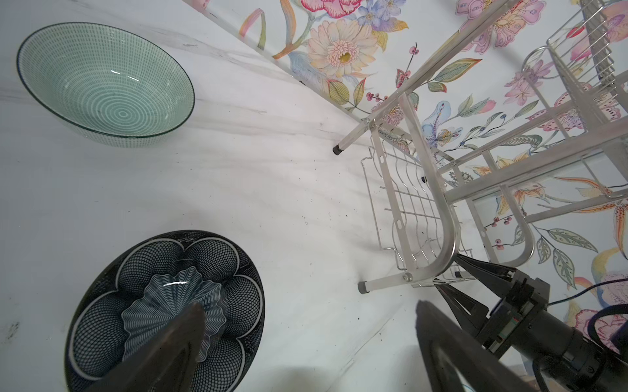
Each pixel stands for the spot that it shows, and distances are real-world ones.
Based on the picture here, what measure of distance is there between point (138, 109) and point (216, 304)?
0.204 m

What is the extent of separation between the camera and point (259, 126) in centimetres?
33.8

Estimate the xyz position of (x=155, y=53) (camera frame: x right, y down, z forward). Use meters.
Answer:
(-0.158, -0.130, 0.223)

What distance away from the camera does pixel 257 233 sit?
26.8 centimetres

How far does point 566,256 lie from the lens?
55.8 centimetres

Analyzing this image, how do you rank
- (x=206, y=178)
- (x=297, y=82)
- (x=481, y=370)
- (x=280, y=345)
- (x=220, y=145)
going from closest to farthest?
(x=481, y=370) < (x=280, y=345) < (x=206, y=178) < (x=220, y=145) < (x=297, y=82)

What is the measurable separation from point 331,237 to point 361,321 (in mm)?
113

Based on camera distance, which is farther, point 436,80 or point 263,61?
point 436,80

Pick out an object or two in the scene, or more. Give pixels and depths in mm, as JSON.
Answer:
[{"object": "pale celadon bowl", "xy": [105, 85], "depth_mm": 218}, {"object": "dark navy flower bowl", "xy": [218, 271], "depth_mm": 200}]

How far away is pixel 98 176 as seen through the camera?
202 millimetres

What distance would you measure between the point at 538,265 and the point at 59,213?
3.060 feet

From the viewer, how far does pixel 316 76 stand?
490 millimetres

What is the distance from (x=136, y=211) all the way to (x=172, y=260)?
0.067 m

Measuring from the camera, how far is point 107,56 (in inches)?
8.30

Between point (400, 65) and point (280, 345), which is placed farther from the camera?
point (400, 65)

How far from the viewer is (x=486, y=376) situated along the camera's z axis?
60 millimetres

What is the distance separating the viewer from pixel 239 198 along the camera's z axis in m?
0.273

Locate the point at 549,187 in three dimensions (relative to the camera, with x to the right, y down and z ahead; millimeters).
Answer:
(682, -9, 629)
